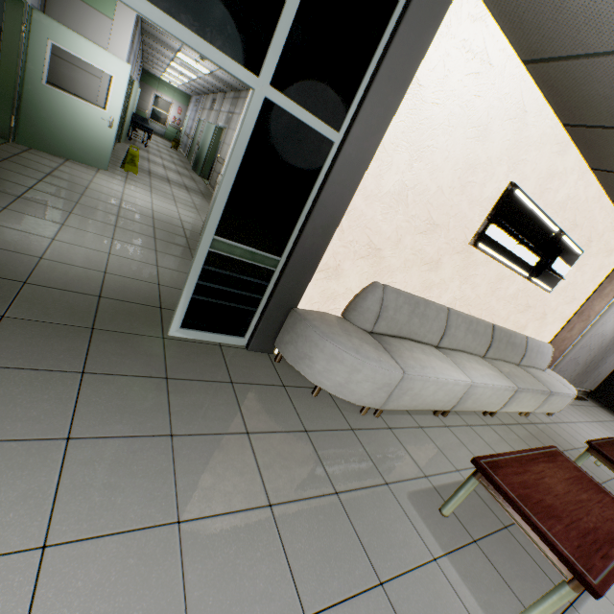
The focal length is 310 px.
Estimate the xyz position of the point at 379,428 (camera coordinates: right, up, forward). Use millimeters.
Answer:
(680, -1140, 2883)

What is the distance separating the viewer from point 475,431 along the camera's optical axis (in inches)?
147

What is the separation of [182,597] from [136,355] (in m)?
1.53

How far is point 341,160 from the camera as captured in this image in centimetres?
241

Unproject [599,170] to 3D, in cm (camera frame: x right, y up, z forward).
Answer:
(351, 164, 369)

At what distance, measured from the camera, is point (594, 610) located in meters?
2.14

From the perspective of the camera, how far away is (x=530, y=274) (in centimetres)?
436

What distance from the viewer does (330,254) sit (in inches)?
113

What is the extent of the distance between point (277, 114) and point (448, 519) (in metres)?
3.18

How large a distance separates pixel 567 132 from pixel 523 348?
10.7 feet

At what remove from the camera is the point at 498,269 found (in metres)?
4.09

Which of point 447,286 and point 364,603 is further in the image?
point 447,286

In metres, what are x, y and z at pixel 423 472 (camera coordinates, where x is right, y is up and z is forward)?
(0.99, -1.41, 2.61)

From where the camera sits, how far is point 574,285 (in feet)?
17.2

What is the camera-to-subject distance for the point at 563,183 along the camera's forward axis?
12.2 ft

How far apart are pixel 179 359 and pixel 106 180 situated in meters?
5.36

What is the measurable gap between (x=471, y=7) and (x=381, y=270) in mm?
2098

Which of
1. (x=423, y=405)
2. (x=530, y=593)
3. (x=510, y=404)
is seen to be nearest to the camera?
(x=530, y=593)

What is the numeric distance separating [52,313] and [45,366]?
0.59 metres

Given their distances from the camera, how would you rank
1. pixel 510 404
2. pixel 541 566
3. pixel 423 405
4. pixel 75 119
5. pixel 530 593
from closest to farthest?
1. pixel 530 593
2. pixel 541 566
3. pixel 423 405
4. pixel 510 404
5. pixel 75 119

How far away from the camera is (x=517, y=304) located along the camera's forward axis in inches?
189

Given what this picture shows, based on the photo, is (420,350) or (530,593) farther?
(420,350)

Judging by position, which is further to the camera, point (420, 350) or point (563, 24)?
point (420, 350)
